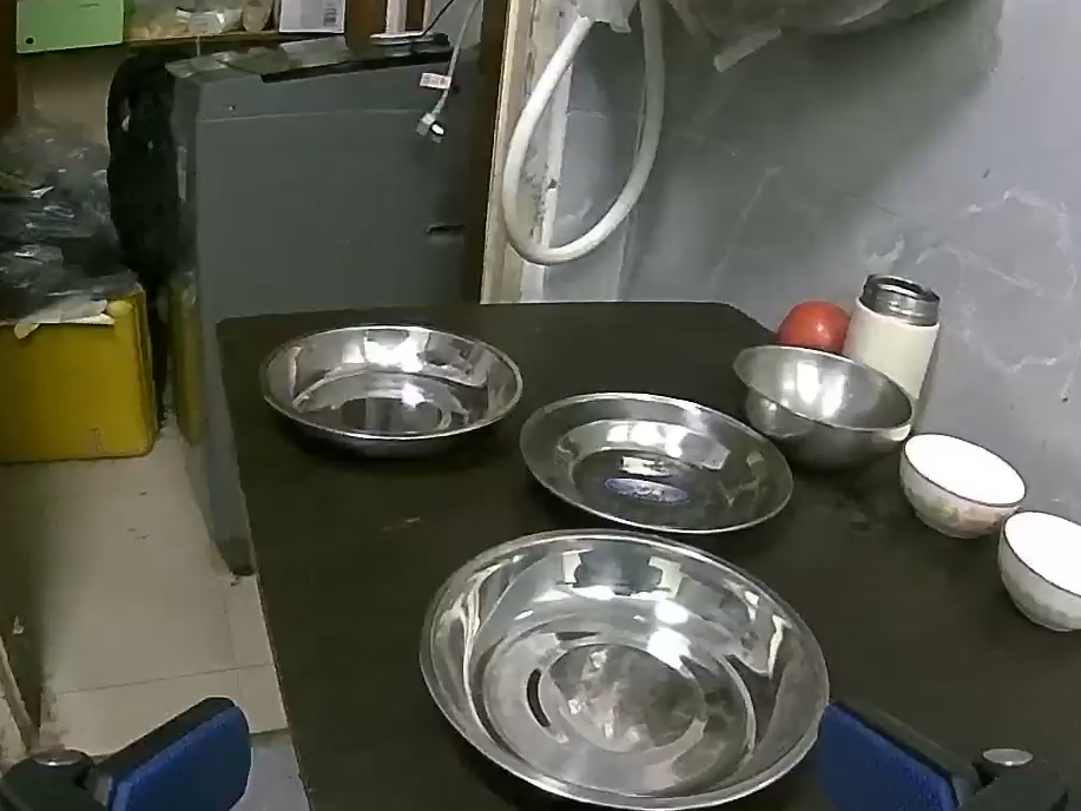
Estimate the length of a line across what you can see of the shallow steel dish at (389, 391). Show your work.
Real size ≈ 16.3 cm
Edges: (262, 390), (521, 390)
Size in pixels = 521 - 262 = 259 px
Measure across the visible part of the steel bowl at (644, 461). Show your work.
Real size ≈ 15.8 cm
Edges: (520, 441), (791, 486)
Size in pixels = √((791 - 520)² + (486 - 441)²) = 275 px
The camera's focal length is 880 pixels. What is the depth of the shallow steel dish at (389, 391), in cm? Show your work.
Depth = focal length · real size / size in pixels = 880 · 16.3 / 259 = 55.4 cm
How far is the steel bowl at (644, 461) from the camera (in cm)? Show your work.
Depth = focal length · real size / size in pixels = 880 · 15.8 / 275 = 50.6 cm
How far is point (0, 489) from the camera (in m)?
1.663
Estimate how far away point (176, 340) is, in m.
1.564
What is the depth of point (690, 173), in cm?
88.1
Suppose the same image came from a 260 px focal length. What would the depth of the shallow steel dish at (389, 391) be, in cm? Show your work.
Depth = focal length · real size / size in pixels = 260 · 16.3 / 259 = 16.4 cm
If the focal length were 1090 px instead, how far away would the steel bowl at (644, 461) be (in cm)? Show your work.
Depth = focal length · real size / size in pixels = 1090 · 15.8 / 275 = 62.6 cm
